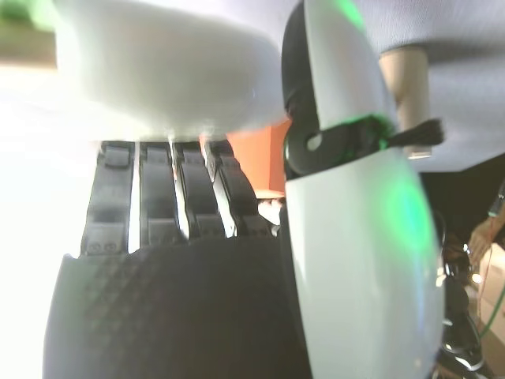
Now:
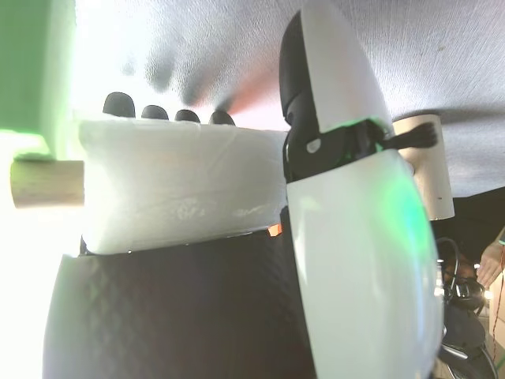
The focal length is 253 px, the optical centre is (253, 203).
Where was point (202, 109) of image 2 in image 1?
hidden
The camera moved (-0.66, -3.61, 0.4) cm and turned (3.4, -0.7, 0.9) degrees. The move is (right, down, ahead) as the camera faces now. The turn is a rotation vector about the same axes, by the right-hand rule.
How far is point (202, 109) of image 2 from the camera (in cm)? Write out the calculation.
In image 1: hidden, so can't triangulate
Depth by eye ≈ 13.8 cm
